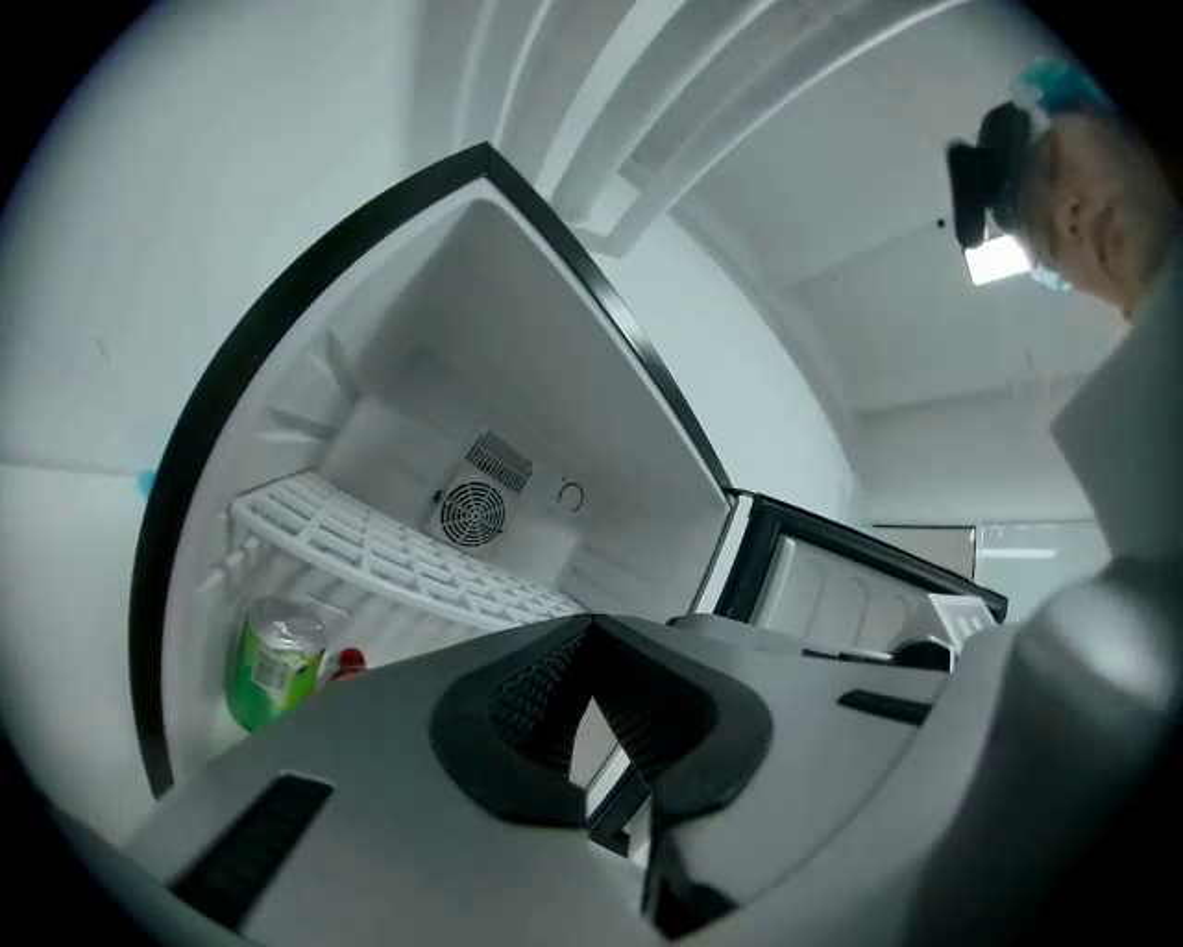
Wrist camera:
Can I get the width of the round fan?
0.080m

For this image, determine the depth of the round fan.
0.326m

